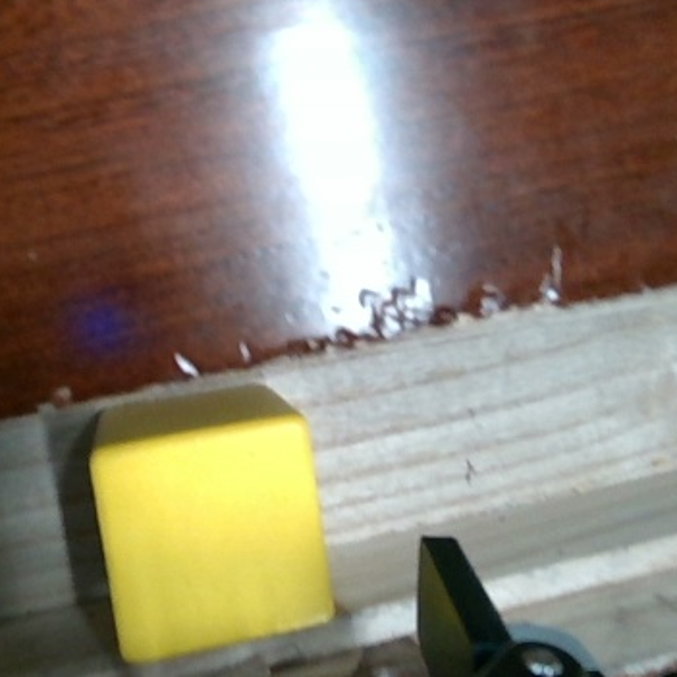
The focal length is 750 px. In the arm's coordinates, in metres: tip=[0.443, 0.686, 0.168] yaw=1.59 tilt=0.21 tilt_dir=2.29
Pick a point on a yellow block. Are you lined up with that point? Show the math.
Yellow block: pixel (205, 490)
Going straight down, the gripper lands at: (204, 549)
Gap right in the picture ≈ 0.000 m
Gap up in the picture ≈ 0.013 m
Picture right, in the arm's axes = (cos(yaw), sin(yaw)) = (cos(1.59), sin(1.59)) = (-0.019, 1.000)
Picture up, in the arm's axes = (-sin(yaw), cos(yaw)) = (-1.000, -0.019)
Move = gap right × picture right + gap up × picture up = 0.000 × (-0.019, 1.000) + 0.013 × (-1.000, -0.019) = (-0.013, 0.000) m
Goal = tip + move = (0.443, 0.686) + (-0.013, 0.000) = (0.430, 0.686) m
Distance to move = √((-0.013)² + 0.000²) = 0.013 m
Lined up (within 0.02 m)? 0.013 < 0.02, so yes
